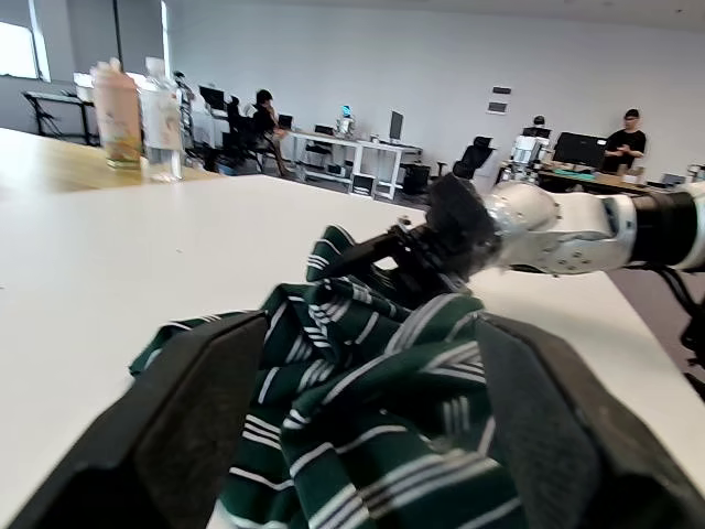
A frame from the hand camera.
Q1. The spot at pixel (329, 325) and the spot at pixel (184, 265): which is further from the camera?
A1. The spot at pixel (184, 265)

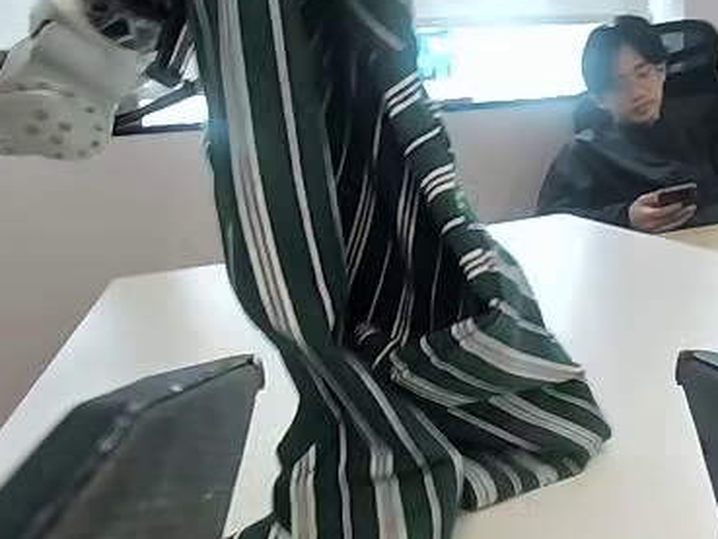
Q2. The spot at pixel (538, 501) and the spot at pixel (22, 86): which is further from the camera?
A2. The spot at pixel (22, 86)

